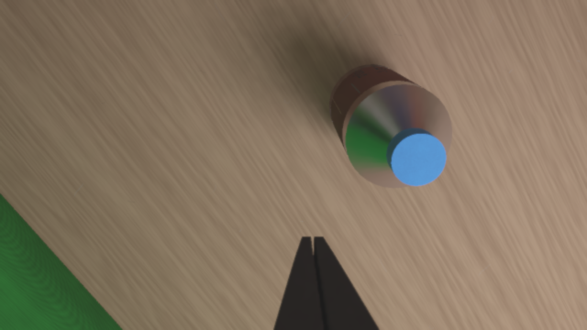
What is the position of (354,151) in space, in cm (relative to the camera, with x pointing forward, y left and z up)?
(30.0, -3.8, 0.8)

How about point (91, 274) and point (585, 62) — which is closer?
point (585, 62)

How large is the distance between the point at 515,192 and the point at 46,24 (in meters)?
0.419

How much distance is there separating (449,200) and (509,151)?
0.217 feet

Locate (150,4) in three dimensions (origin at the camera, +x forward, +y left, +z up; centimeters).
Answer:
(37.3, 11.1, 12.5)

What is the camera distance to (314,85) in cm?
39.7

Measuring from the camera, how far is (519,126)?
0.413 m

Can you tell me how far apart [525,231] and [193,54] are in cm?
33.6

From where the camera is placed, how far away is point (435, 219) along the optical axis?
439 mm

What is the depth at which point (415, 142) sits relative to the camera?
258 mm

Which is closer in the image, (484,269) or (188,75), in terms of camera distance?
(188,75)

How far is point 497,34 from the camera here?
38.8 centimetres

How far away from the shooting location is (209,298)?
45.8 centimetres

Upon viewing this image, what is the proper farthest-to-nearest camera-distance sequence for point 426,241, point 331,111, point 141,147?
point 426,241, point 141,147, point 331,111

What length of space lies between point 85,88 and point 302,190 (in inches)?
7.86

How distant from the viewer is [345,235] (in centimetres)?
44.1

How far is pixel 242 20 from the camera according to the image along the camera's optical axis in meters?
0.379

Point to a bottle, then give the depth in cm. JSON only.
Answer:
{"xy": [390, 126], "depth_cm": 27.8}
